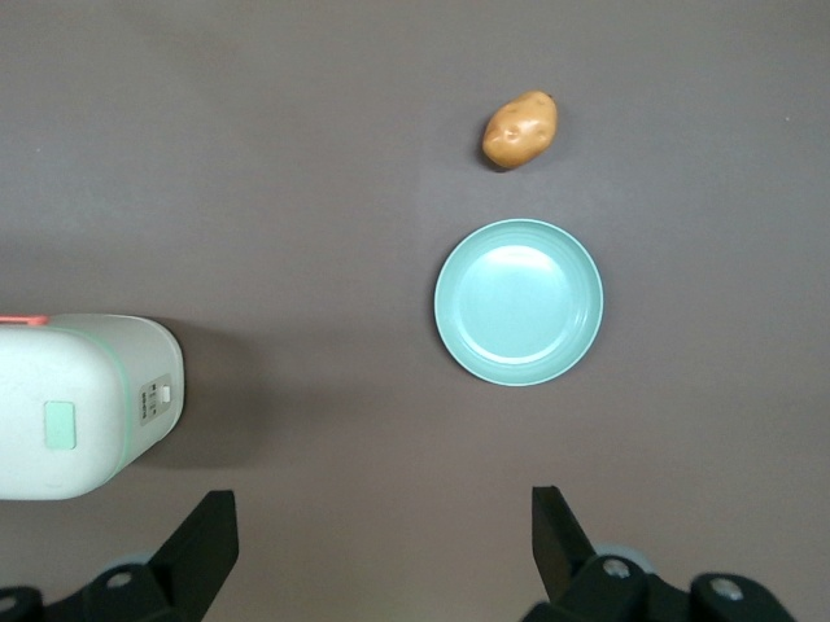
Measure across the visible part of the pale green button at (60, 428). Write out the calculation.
True size ~ 4.3 cm
Endpoints: (60, 402), (60, 449)
Size in pixels = 449 - 402 = 47 px
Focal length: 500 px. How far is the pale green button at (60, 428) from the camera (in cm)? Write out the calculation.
Depth = focal length * true size / size in pixels = 500 * 4.3 / 47 = 45.7 cm
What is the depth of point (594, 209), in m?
0.600
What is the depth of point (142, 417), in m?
0.504
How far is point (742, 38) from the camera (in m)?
0.578
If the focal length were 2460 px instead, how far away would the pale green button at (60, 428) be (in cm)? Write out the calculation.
Depth = focal length * true size / size in pixels = 2460 * 4.3 / 47 = 225.1 cm
